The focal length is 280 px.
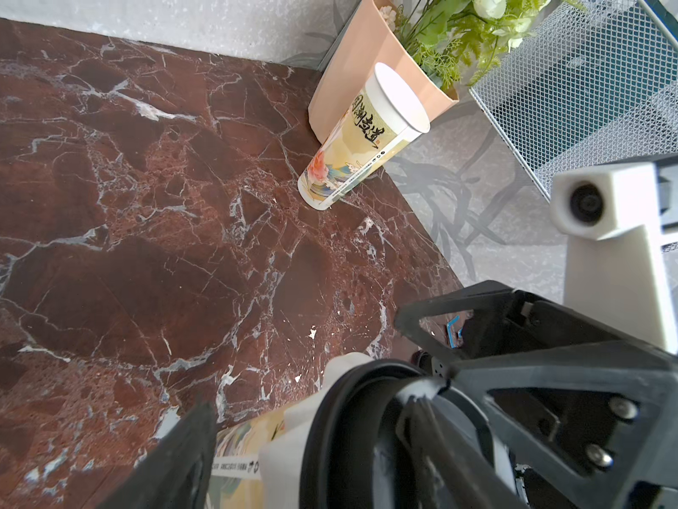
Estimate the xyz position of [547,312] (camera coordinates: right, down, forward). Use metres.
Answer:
(0.117, 0.031, 0.175)

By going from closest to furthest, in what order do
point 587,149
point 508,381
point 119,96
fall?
point 508,381, point 119,96, point 587,149

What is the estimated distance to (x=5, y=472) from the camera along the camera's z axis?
0.139 metres

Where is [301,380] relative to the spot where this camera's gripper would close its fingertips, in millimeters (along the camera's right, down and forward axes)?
(-29, 68, 191)

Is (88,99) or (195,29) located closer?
(88,99)

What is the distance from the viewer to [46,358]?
0.167 metres

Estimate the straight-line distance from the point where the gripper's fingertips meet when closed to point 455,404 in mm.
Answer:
62

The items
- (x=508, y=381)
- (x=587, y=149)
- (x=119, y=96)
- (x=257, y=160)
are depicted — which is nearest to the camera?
(x=508, y=381)

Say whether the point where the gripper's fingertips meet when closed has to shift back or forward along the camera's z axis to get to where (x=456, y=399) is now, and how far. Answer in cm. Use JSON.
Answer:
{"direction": "forward", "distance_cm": 2.7}

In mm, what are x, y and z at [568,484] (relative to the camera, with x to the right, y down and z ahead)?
(92, 87, 126)

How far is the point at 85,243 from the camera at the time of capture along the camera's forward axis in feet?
0.676

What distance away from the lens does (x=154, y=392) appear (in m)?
0.199

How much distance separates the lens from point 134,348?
0.201 metres

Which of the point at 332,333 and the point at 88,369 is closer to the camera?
the point at 88,369

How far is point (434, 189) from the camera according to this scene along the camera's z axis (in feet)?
2.221

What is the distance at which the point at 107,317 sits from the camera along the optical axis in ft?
0.647

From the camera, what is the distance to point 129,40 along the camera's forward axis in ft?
1.048

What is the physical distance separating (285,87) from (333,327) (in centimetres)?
41.5

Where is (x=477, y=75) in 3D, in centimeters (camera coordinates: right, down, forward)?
(21.1, -26.0, 46.5)

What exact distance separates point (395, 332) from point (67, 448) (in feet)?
1.171

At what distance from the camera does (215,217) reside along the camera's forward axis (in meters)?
0.297

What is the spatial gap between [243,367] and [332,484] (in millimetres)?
191

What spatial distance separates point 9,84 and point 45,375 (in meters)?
0.234

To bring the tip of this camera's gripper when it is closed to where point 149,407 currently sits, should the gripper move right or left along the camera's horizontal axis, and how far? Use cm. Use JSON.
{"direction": "left", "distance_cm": 12.8}

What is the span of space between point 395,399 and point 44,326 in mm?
228

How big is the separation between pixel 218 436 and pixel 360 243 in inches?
12.36

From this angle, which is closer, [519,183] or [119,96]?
[119,96]
